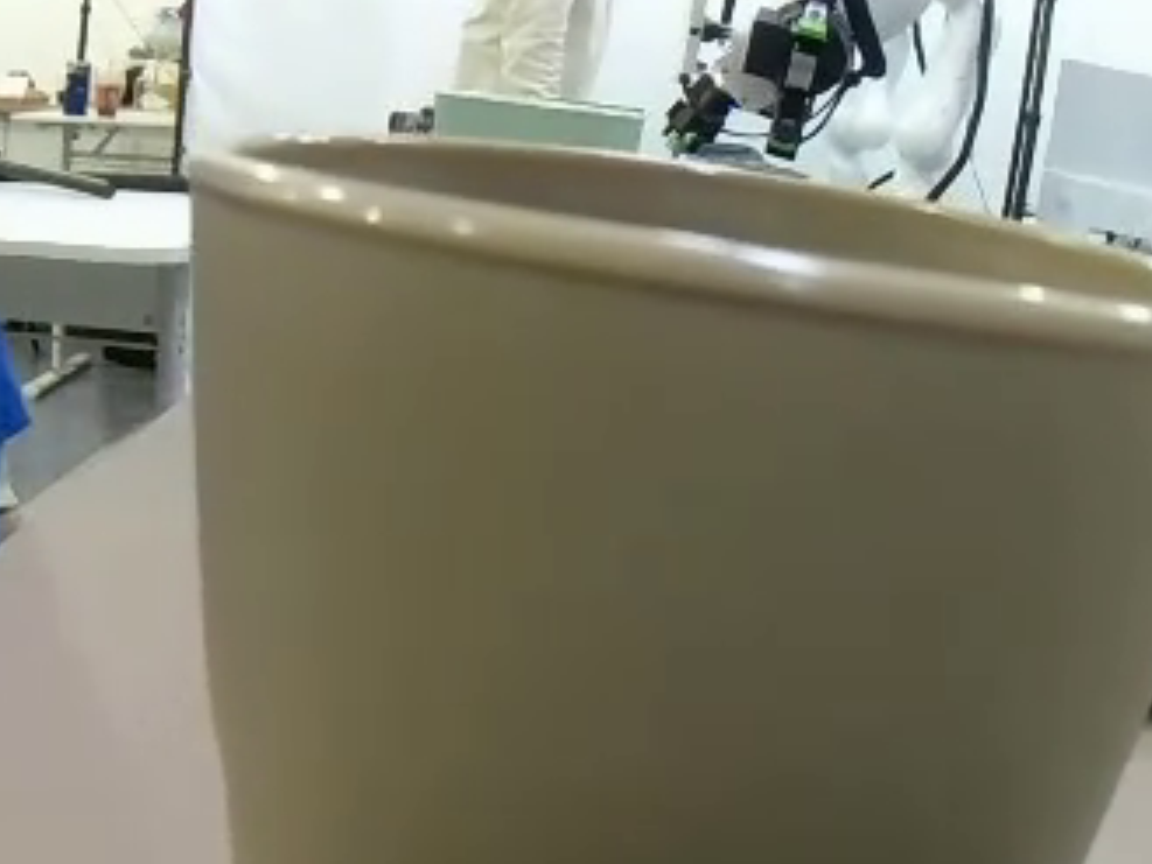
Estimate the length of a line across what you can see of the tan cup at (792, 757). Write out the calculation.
Physical size ≈ 6.4 cm
Endpoints: (222, 757), (1125, 757)
Size in the image = 1125 − 222 = 903 px
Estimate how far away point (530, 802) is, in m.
0.074
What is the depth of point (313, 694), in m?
0.078
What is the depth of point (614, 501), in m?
0.064
